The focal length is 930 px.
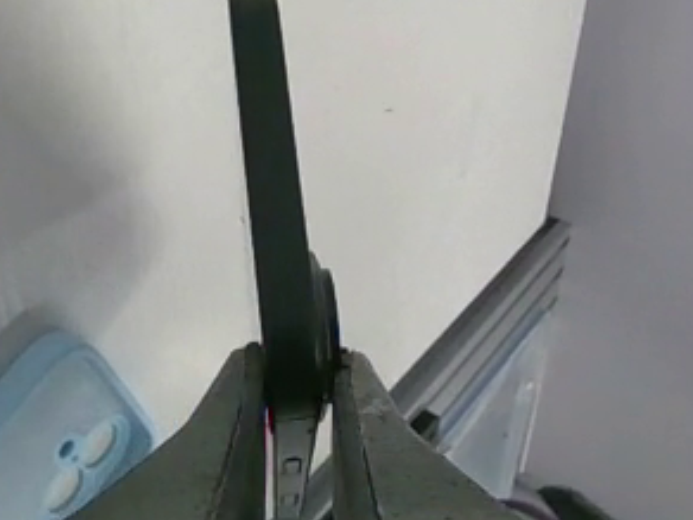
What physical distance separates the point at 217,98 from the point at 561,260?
0.471 metres

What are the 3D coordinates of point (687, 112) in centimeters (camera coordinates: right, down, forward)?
(21.8, -9.4, 60.2)

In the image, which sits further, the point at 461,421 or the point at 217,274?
the point at 461,421

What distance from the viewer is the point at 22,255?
24.3cm

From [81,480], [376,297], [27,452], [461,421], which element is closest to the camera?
[27,452]

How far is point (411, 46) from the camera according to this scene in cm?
38.7

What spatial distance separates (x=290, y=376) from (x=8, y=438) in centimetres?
16.0

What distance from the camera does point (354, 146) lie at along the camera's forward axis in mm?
376

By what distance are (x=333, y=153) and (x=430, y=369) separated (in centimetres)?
23.7

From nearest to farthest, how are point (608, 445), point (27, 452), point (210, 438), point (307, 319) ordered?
point (210, 438), point (307, 319), point (27, 452), point (608, 445)

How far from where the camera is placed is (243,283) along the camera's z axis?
13.49 inches

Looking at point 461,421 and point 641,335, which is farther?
point 641,335

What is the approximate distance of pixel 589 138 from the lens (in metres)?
0.649

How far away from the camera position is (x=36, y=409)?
10.48 inches

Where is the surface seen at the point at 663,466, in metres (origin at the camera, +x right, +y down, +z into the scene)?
(0.259, 0.169, 0.771)

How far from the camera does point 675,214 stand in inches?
25.40

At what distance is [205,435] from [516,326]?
1.945ft

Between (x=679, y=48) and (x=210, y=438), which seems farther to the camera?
(x=679, y=48)

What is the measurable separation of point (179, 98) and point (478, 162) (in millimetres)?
256

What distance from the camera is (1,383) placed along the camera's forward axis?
0.251 meters

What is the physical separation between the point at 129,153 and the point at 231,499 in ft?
0.626

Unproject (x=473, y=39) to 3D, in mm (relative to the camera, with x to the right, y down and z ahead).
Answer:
(59, -103, 435)

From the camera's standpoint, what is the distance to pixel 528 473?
86.8 cm
